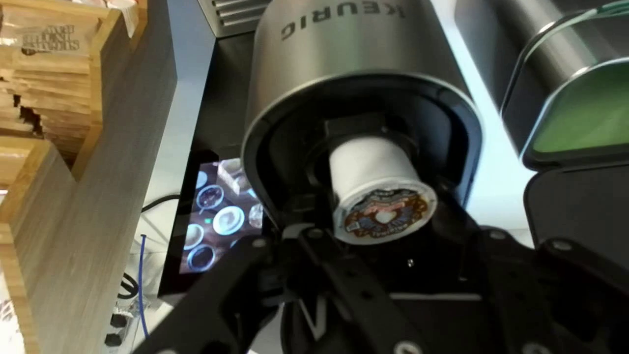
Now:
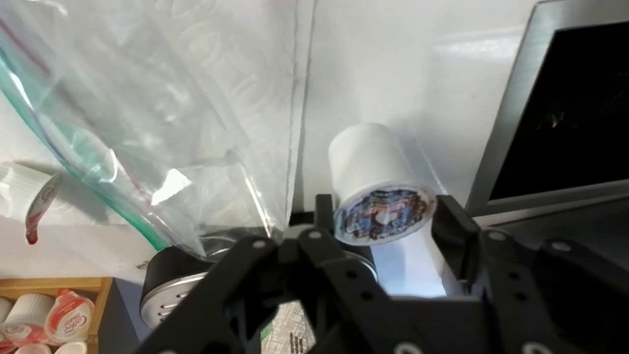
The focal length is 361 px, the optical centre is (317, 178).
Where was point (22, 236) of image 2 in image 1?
out of view
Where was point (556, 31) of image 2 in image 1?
out of view
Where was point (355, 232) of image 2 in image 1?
moved
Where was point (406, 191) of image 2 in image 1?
moved
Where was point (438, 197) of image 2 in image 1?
on the gripper
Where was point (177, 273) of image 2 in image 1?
out of view
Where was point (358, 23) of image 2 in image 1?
out of view
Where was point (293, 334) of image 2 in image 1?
out of view
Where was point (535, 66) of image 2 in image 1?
out of view
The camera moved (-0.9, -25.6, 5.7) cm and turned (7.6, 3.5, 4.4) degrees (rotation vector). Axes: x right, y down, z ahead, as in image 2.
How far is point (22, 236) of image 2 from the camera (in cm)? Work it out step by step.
In image 1: out of view, so can't triangulate
Estimated depth ≈ 26.0 cm
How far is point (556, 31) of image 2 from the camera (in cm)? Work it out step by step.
In image 1: out of view, so can't triangulate
Estimated depth ≈ 19.5 cm
